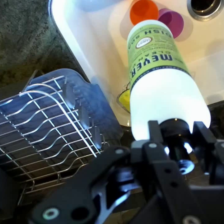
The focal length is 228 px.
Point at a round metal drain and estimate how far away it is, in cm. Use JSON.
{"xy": [206, 14], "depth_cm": 69.3}
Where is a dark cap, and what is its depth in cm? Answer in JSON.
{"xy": [176, 127], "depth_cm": 16.1}
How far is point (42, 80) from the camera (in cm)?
48.7
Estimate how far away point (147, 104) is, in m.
0.173
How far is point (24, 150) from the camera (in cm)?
62.2
